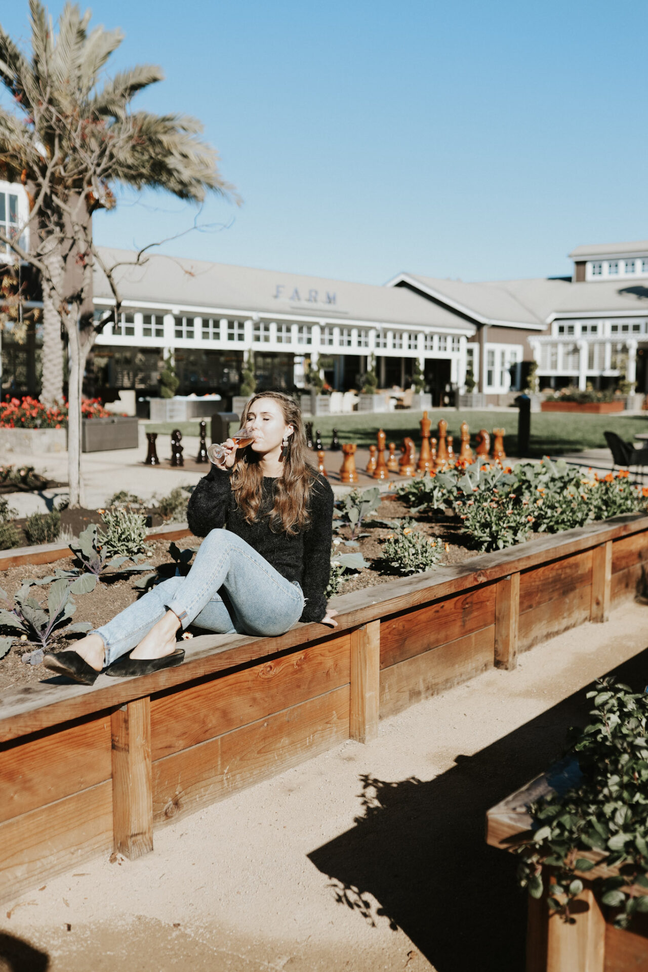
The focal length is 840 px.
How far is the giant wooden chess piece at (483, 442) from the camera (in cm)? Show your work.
Endpoints: (484, 429), (483, 458)
Actual size: about 34.4 cm
Apparent size = sqrt((484 - 483)^2 + (458 - 429)^2) = 29 px
Depth = focal length * actual size / apparent size = 840 * 34.4 / 29 = 996.4 cm
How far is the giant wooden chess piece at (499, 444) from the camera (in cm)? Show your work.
Endpoints: (498, 428), (499, 460)
Actual size: about 36.9 cm
Apparent size = sqrt((499 - 498)^2 + (460 - 428)^2) = 32 px
Depth = focal length * actual size / apparent size = 840 * 36.9 / 32 = 968.6 cm
